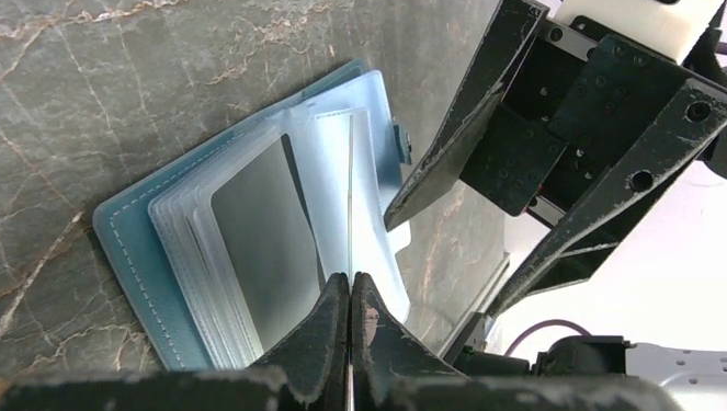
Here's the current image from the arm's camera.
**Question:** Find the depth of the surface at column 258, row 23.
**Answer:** Roughly 17.5 centimetres

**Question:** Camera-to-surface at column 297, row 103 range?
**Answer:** Roughly 18.7 centimetres

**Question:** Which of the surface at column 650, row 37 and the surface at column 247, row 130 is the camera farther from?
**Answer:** The surface at column 650, row 37

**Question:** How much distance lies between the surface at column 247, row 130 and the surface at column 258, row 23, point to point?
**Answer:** Roughly 4.2 centimetres

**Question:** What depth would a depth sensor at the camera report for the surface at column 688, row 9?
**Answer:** Roughly 20.1 centimetres

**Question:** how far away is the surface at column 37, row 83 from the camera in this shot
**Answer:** Roughly 10.7 centimetres

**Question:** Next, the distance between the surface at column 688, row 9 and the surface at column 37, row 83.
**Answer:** Roughly 23.6 centimetres

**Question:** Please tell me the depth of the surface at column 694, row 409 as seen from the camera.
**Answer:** Roughly 33.1 centimetres

